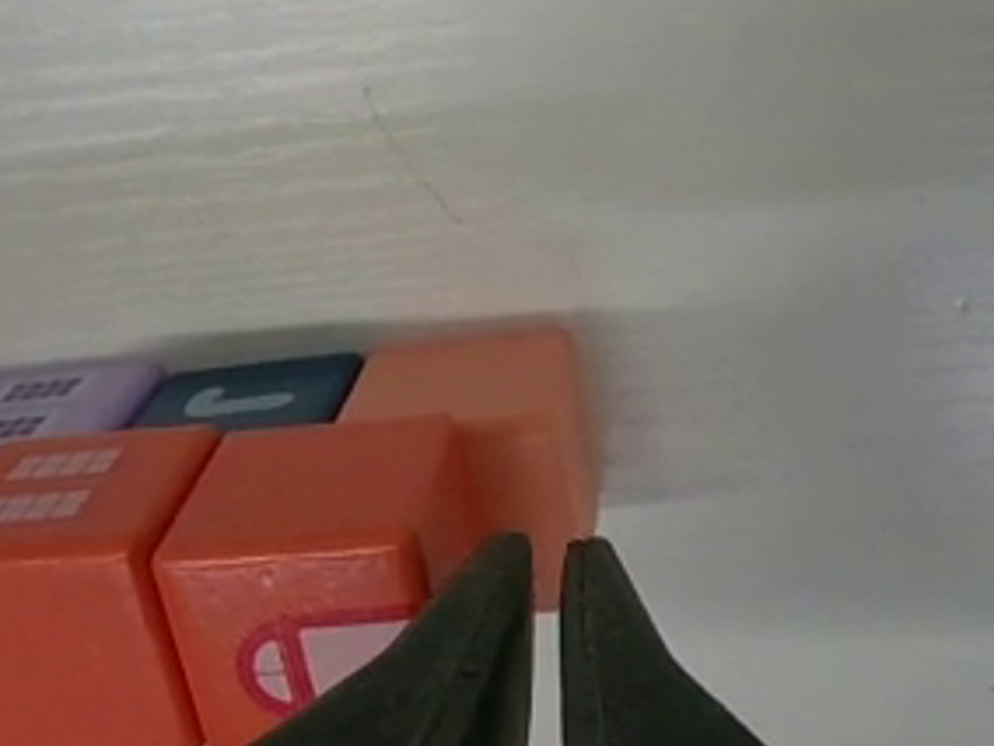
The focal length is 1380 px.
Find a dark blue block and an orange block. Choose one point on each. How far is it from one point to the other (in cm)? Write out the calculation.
Dark blue block: at (267, 394), depth: about 18.6 cm
Orange block: at (26, 576), depth: about 14.6 cm
Offset in the image plane: about 2.5 cm
Depth offset = 18.6 - 14.6 = 4.0 cm
Distance = sqrt(offset in the image plane^2 + depth offset^2) = sqrt(2.5^2 + 4.0^2) = 4.7 cm
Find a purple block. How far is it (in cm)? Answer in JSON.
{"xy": [19, 404], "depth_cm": 19.1}
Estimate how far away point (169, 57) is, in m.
0.181
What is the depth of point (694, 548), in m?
0.209
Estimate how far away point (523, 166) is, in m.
0.185
